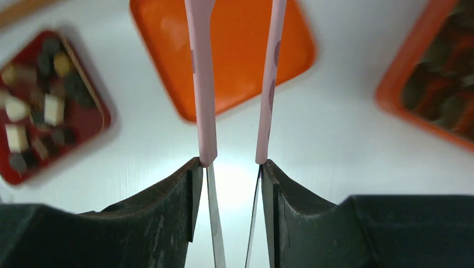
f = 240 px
**Question:** For someone facing the lens head-on, which arm, left or right, would have to reach across their body to touch the dark red tray @ (89, 120)?
**Answer:** left

**Question:** If the photo were flipped vertically, which side would the chocolate @ (22, 160) be on, left or right?
**Answer:** left

